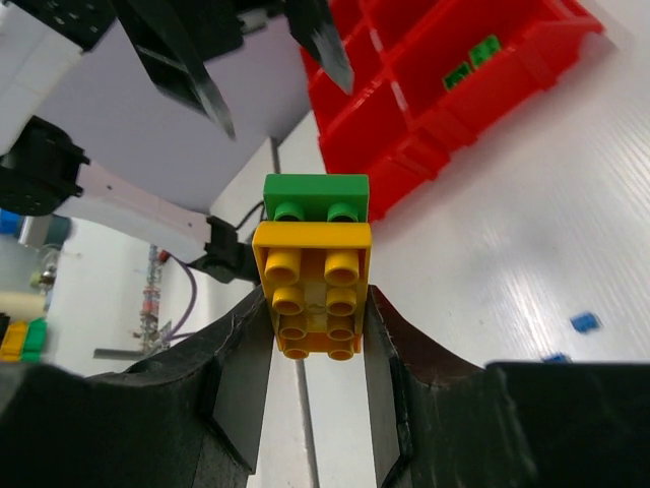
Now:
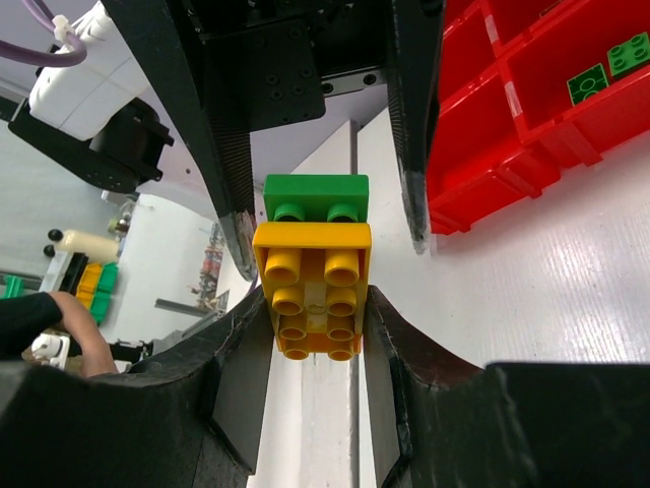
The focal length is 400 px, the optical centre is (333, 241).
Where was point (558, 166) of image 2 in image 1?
[445, 149]
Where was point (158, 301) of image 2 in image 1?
[97, 351]
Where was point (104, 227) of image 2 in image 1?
[25, 282]
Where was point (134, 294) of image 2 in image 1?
[68, 348]
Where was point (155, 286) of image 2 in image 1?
[92, 336]
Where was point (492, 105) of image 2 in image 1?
[386, 105]
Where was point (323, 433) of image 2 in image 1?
[279, 435]
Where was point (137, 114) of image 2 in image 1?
[49, 136]
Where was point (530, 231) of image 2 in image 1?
[433, 208]
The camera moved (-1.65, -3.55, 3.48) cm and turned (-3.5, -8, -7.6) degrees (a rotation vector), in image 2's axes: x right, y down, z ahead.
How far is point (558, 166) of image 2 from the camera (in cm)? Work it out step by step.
In image 1: (445, 149)
Lens distortion: small
Corrected for the turn = (445, 149) rotated by (3.5, 8, 7.6) degrees = (524, 138)
Disparity in x = 524 - 558 = -34 px
Pixels from centre = 524 - 333 = 191 px
Depth = (focal length * move right - pixels from centre * move ahead) / disparity = (400 * (-1.65) - 191 * 3.48) / (-34) = (-660 - 664.68) / (-34) = -1324.68 / (-34) = 39.0 cm
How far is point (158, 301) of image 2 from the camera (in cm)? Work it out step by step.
In image 1: (97, 351)
Lens distortion: small
Corrected for the turn = (97, 351) rotated by (3.5, 8, 7.6) degrees = (160, 293)
Disparity in y = 293 - 301 = -8 px, too small to triangulate
Depth: about 209.4 cm
